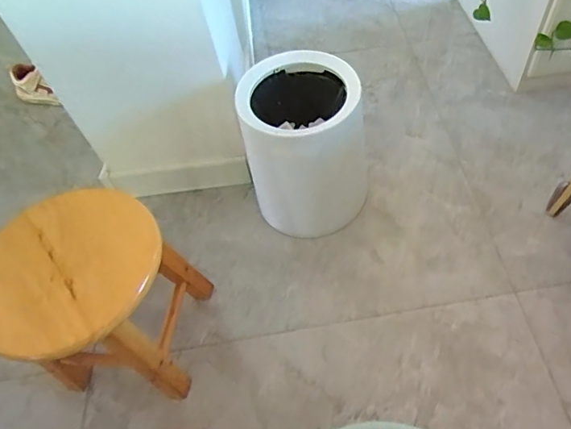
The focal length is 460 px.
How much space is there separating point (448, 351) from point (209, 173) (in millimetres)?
627

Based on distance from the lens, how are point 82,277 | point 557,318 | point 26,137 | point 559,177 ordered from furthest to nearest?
1. point 26,137
2. point 559,177
3. point 557,318
4. point 82,277

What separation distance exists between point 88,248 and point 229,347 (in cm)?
34.0

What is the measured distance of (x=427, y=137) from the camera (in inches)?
42.82

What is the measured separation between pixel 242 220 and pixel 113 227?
0.409 meters

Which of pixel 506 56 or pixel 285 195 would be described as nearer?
pixel 285 195

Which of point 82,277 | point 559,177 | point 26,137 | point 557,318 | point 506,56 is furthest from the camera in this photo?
point 26,137

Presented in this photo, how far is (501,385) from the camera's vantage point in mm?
763

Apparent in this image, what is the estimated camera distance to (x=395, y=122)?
3.696 ft

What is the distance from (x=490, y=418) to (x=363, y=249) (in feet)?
1.218

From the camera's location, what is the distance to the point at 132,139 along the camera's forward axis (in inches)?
39.84

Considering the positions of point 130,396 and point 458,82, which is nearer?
point 130,396

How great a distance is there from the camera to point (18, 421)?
2.867 feet

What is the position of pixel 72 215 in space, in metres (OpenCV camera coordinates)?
(-0.292, -0.001, 0.669)

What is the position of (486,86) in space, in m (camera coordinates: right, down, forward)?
(0.531, -0.337, 1.135)

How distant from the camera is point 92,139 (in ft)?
3.312

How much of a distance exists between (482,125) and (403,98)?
21.6 centimetres

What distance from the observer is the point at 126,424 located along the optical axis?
0.836m

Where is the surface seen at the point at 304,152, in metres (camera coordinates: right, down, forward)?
(0.033, -0.104, 0.749)

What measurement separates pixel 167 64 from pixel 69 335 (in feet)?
1.670

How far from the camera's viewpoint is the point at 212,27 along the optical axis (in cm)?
81.3

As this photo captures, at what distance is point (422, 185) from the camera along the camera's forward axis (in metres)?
1.001
